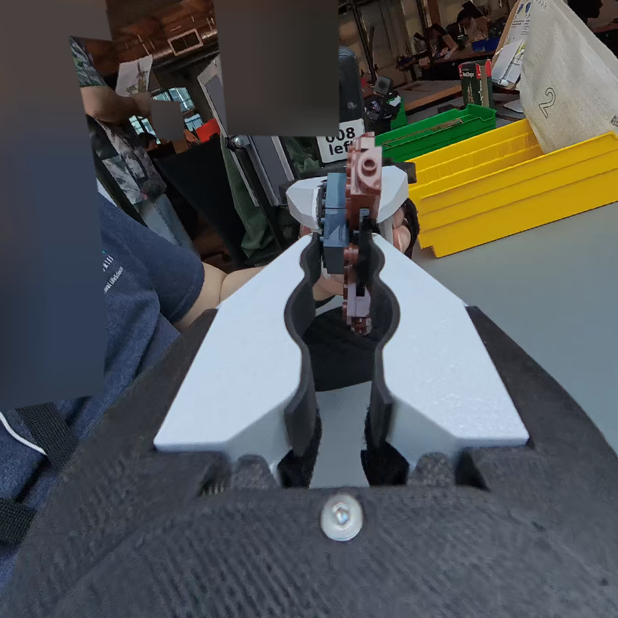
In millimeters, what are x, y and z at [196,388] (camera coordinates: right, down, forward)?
(-22, 15, 79)

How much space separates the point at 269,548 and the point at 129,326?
31.3 cm

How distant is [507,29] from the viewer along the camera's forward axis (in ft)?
3.143

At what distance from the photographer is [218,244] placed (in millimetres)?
2878

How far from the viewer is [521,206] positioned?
442 millimetres

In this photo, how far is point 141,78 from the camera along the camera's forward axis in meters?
2.377

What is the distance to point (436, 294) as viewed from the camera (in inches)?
3.78

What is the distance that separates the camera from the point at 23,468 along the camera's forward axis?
229 mm

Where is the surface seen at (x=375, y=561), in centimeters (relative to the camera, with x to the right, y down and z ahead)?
(0.9, 3.2, 5.0)

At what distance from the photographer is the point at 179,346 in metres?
0.089

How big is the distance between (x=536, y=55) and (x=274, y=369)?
65.3cm

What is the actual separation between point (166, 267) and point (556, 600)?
1.422 feet

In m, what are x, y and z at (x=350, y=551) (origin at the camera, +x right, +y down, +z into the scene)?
(0.006, 0.031, 0.051)

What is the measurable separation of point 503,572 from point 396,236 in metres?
0.213

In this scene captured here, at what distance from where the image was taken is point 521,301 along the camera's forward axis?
369 mm

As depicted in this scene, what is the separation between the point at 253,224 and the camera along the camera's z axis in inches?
47.95

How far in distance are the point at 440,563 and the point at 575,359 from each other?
32.2 cm
